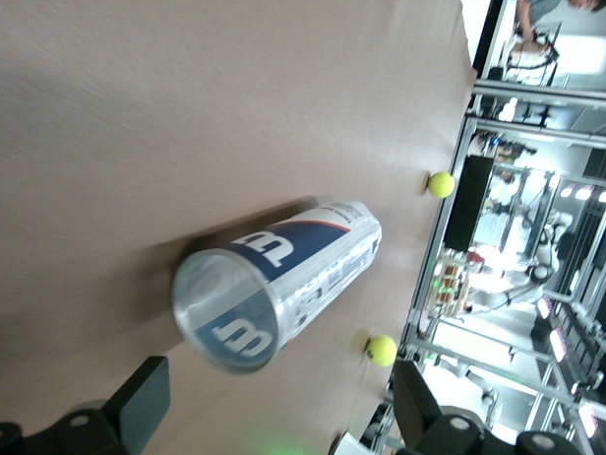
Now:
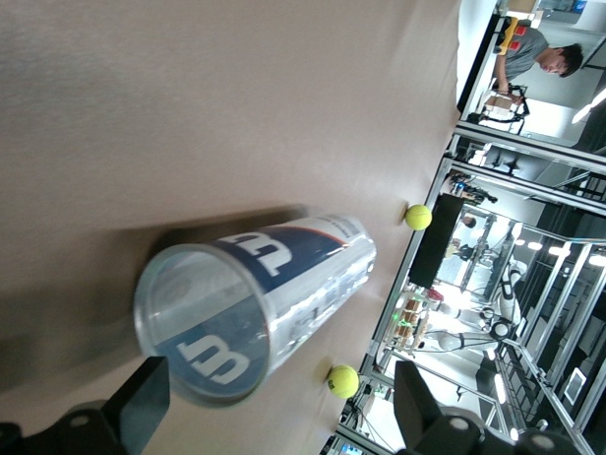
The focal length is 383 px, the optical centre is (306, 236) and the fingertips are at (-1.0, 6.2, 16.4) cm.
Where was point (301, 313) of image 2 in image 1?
[305, 294]
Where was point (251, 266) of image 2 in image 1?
[257, 262]
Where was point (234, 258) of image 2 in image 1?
[243, 257]
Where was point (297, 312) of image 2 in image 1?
[301, 294]
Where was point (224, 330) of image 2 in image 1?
[250, 313]
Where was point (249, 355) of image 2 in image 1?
[272, 331]
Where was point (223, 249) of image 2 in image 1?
[234, 251]
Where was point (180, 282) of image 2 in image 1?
[211, 277]
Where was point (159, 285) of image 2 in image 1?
[193, 282]
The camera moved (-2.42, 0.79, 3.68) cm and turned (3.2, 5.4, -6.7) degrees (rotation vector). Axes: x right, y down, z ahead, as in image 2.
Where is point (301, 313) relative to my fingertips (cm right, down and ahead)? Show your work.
In image 1: (305, 294)
Lens distortion: small
Corrected for the turn = (305, 294) rotated by (-3.2, -5.4, 6.7) degrees = (261, 314)
Parallax in x = 261 - 301 = -40 px
Pixels from centre = 261 - 306 = -45 px
Depth = (focal length · move right - pixels from centre · move ahead) / parallax = (383 · (-2.42) - (-45) · 3.68) / (-40) = (-926.86 - (-165.6)) / (-40) = -761.26 / (-40) = 19.0 cm
Right of the camera = (x - centre x) · depth / focal length = (301 - 306) · 19.0 / 383 = -0.2 cm
Down from the camera = (y - centre y) · depth / focal length = (313 - 236) · 19.0 / 383 = 3.8 cm
Offset = (right, down, depth) - fingertips = (-0.2, 3.8, 19.0) - (-1.0, 6.2, 16.4) = (0.8, -2.4, 2.6) cm
Is that point where the fingertips would close? no
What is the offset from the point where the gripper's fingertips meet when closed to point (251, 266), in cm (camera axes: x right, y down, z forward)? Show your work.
In image 1: (257, 262)
Lens distortion: small
Corrected for the turn = (257, 262) rotated by (-3.2, -5.4, 6.7) degrees = (215, 276)
Parallax in x = 215 - 251 = -36 px
Pixels from centre = 215 - 306 = -91 px
Depth = (focal length · move right - pixels from centre · move ahead) / parallax = (383 · (-2.42) - (-91) · 3.68) / (-36) = (-926.86 - (-334.88)) / (-36) = -591.98 / (-36) = 16.4 cm
Right of the camera = (x - centre x) · depth / focal length = (251 - 306) · 16.4 / 383 = -2.4 cm
Down from the camera = (y - centre y) · depth / focal length = (266 - 236) · 16.4 / 383 = 1.3 cm
Offset = (right, down, depth) - fingertips = (-2.4, 1.3, 16.4) - (-1.0, 6.2, 16.4) = (-1.4, -4.9, 0.0) cm
Is that point where the fingertips would close? no
